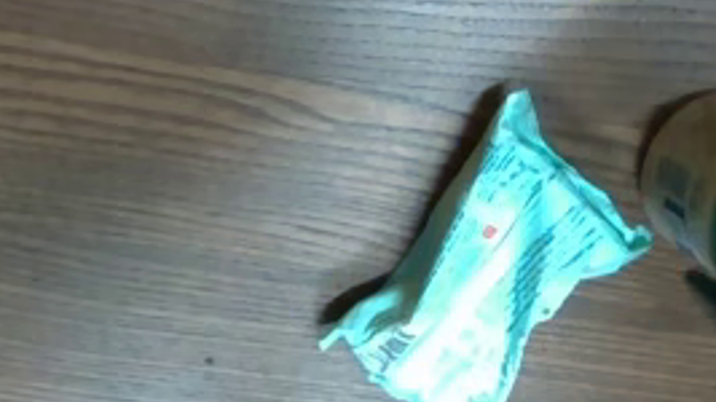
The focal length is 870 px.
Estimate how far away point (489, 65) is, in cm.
32.7
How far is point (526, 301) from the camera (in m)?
0.322
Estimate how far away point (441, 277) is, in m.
0.316
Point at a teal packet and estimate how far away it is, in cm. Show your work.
Position in the image: (526, 231)
Edges: (399, 397), (575, 174)
Apparent size = sqrt((575 - 399)**2 + (397 - 174)**2) = 284 px
Actual size ~ 10.9 cm
Depth = focal length * actual size / apparent size = 870 * 10.9 / 284 = 33.4 cm
